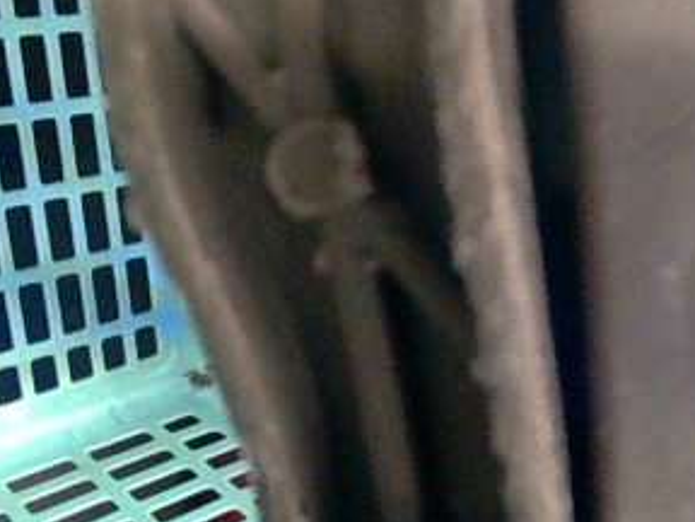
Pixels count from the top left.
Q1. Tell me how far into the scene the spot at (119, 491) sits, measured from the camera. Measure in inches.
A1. 12.5 in.

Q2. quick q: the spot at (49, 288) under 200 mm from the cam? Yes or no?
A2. No.

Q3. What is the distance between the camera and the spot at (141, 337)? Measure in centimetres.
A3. 35.6 cm.

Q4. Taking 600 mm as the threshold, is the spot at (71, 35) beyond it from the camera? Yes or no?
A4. No.

